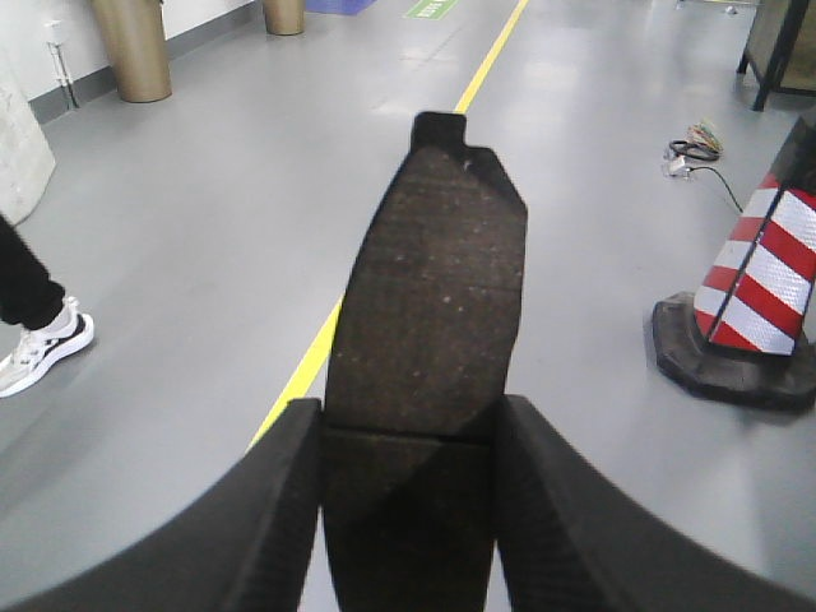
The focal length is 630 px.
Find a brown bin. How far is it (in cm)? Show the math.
Position in the image: (131, 50)
Opposite edges: (107, 53), (166, 45)
Size in the image = √((166 - 107)² + (53 - 45)²) = 60 px
Actual size ≈ 26.0 cm
Distance = focal length × actual size / size in the image = 630 × 26.0 / 60 = 273.0 cm
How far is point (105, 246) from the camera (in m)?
1.986
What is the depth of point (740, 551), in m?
1.195
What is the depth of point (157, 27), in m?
2.917
